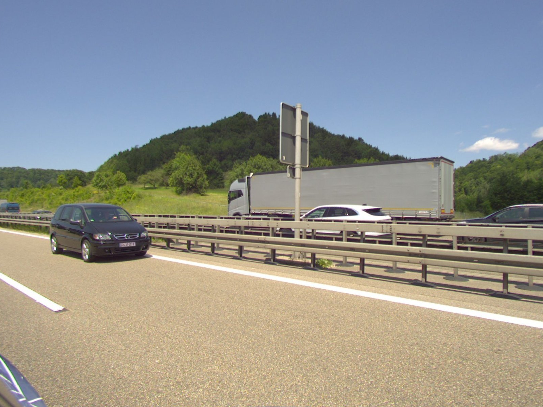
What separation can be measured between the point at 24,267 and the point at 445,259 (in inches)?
388

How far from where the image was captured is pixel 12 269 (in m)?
8.61

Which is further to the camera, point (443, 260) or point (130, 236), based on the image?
point (130, 236)

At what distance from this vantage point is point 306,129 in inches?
389

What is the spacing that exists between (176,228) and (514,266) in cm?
1174

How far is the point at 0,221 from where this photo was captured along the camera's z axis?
95.5 ft

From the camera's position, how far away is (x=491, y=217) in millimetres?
17225

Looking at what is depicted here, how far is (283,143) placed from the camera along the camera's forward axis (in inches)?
358

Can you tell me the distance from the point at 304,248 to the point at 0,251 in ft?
37.1

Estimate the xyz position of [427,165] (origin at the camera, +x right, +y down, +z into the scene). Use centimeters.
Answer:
(798, -192, 1723)

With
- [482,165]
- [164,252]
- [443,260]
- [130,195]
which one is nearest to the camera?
[443,260]

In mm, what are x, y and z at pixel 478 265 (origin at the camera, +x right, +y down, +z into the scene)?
(3436, 1003, 5586)

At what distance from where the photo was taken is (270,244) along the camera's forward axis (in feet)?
28.7

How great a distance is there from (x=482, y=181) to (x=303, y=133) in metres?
10.8

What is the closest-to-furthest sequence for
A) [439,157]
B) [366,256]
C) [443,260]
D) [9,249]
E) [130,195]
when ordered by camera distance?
[443,260], [366,256], [9,249], [439,157], [130,195]

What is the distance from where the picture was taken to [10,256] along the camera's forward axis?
10.8 metres

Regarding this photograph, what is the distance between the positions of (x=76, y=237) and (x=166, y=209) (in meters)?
45.6

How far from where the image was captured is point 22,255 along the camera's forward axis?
1099cm

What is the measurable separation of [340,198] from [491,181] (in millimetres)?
7912

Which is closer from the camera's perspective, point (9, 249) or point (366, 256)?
point (366, 256)

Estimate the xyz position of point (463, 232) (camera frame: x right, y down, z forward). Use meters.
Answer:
(3.39, 0.51, 5.94)

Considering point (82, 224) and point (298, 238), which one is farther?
point (82, 224)

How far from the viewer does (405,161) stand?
58.9 ft
